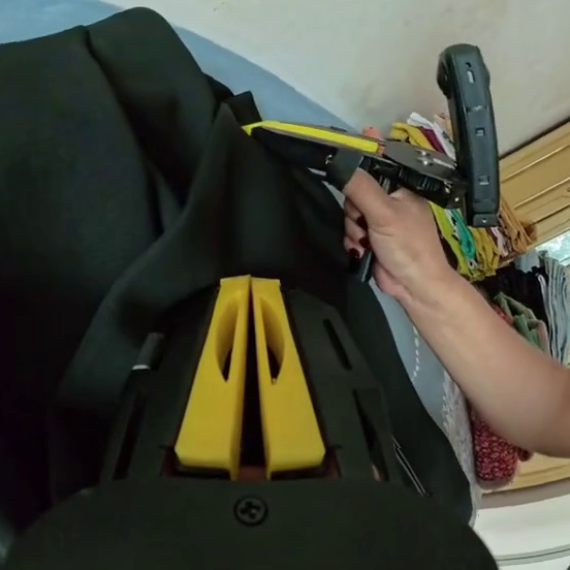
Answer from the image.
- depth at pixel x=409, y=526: 1.7in
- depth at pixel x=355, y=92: 25.9in
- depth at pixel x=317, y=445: 2.5in
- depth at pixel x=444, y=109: 31.4in
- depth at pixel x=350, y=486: 2.0in
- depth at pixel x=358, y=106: 27.9in
